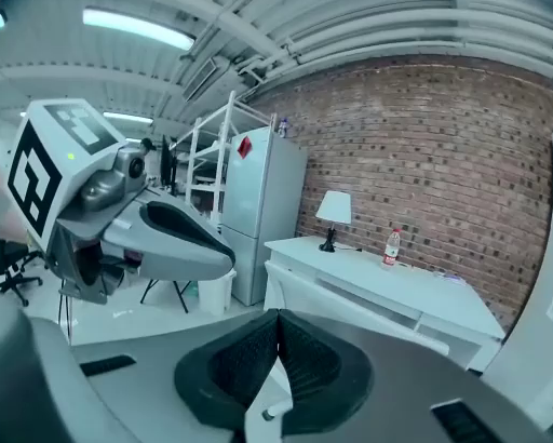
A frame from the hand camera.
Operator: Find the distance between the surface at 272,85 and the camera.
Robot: About 189.4 cm.
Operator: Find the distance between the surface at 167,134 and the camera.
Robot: About 462.2 cm.
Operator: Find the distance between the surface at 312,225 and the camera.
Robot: About 156.4 cm.
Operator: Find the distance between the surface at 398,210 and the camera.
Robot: About 104.7 cm.
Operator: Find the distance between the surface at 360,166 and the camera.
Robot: About 124.1 cm.
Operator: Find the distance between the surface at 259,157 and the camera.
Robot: About 118.1 cm.
